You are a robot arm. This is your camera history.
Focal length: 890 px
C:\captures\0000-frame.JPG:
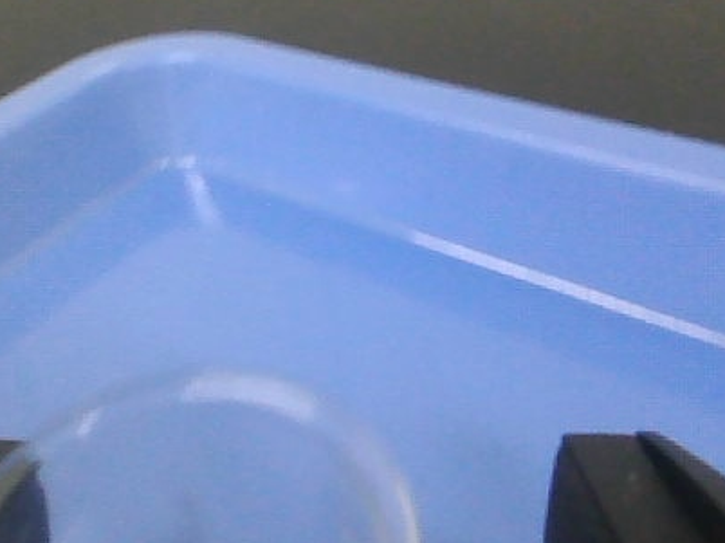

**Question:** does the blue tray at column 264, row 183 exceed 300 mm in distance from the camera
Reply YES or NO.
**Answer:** NO

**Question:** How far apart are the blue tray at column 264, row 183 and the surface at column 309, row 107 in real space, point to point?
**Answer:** approx. 26 mm

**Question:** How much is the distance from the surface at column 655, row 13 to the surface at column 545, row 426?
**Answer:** approx. 211 mm

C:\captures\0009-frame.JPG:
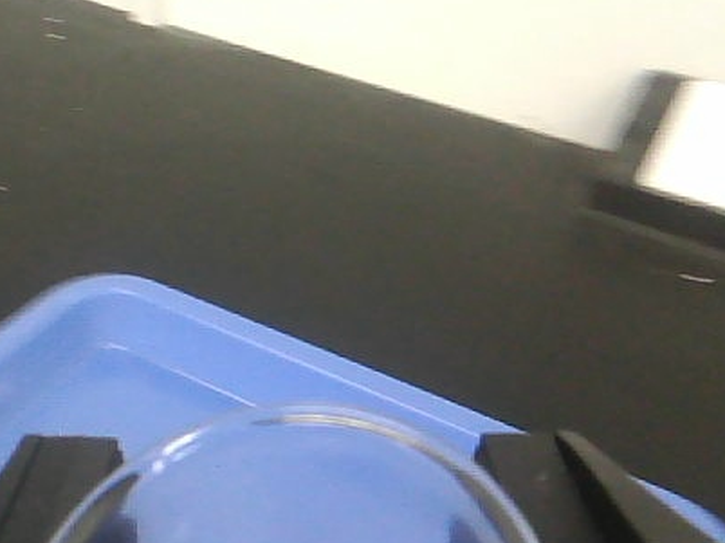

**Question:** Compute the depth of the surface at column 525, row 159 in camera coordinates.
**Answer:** approx. 661 mm

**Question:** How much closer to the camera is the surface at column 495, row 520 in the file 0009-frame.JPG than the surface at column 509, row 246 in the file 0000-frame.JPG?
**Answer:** 111 mm

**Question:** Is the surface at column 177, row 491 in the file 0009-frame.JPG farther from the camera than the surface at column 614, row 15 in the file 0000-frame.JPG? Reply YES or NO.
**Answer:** NO

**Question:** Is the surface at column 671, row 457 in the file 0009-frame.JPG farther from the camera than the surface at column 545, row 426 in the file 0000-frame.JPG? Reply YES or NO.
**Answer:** YES

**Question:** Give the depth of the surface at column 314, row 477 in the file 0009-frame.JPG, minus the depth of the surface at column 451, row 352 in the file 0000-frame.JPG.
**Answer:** -90 mm

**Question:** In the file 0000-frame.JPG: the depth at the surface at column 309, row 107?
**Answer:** approx. 229 mm

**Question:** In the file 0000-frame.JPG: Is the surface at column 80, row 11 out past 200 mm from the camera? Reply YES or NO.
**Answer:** YES

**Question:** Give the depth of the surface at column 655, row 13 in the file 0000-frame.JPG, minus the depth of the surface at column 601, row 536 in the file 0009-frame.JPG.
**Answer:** 240 mm

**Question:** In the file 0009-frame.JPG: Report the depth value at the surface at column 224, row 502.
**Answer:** approx. 108 mm

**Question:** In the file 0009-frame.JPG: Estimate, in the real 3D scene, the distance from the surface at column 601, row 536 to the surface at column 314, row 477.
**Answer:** approx. 33 mm

